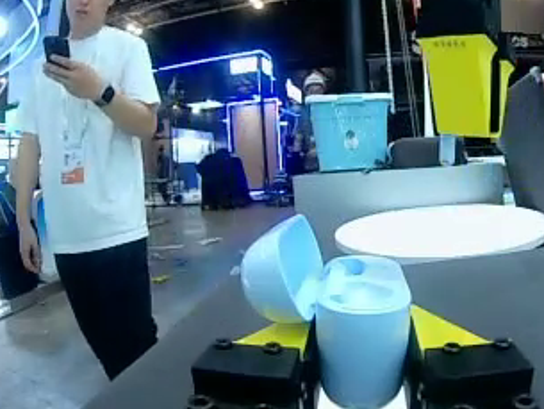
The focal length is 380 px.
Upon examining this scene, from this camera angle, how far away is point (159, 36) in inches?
239.93

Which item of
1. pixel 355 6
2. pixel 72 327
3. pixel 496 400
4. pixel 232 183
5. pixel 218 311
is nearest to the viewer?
pixel 496 400

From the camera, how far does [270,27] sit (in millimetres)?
5605

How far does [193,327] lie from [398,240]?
0.605 metres

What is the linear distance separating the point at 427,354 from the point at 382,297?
0.89 inches

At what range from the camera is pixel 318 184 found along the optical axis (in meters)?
1.379

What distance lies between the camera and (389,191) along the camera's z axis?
131.1cm

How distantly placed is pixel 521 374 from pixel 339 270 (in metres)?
0.063

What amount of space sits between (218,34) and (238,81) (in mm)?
1050

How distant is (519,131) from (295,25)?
5.200m

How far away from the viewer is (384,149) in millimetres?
1402

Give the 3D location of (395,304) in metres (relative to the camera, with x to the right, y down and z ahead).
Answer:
(0.034, 0.029, 0.100)

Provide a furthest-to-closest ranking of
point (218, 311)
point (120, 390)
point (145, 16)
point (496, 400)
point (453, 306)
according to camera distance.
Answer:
point (145, 16) > point (218, 311) > point (453, 306) > point (120, 390) > point (496, 400)

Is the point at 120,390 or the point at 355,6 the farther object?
the point at 355,6

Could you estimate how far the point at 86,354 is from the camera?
67.35 inches

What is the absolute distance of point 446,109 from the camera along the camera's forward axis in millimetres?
128

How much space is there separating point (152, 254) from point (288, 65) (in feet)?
11.782

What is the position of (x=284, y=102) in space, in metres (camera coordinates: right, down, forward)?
(0.160, -1.512, 5.493)

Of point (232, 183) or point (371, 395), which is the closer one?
point (371, 395)

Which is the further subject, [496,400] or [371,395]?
[371,395]

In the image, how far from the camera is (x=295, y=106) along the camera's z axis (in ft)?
17.796

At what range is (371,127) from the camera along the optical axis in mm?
1403

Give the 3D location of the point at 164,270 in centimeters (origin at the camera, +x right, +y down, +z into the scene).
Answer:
(-93.0, 56.5, 310.4)
